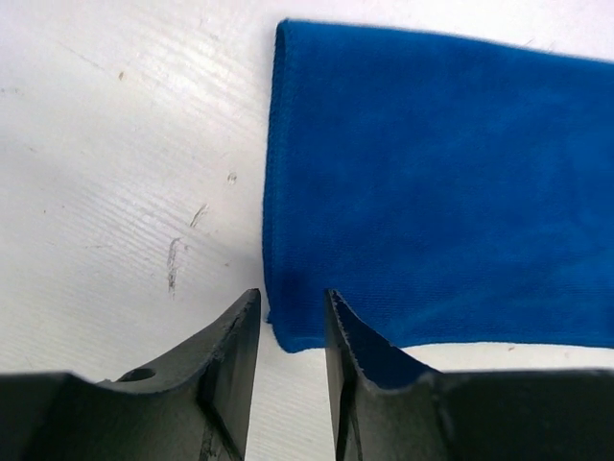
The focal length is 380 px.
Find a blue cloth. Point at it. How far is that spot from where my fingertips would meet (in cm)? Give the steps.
Where the fingertips would meet: pixel (292, 295), depth ≈ 14.8 cm
Blue cloth: pixel (439, 186), depth ≈ 18.1 cm
Forward = object depth − fingertip depth = 18.1 − 14.8 = 3.3 cm
Right of the fingertips ≈ 7.0 cm
Down from the fingertips ≈ -4.7 cm
Straight-line distance = √(forward² + right² + down²) = √(3.3² + 7.0² + (-4.7)²) = 9.1 cm
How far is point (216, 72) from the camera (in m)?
0.160
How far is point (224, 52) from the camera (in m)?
0.159
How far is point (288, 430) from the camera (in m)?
0.192
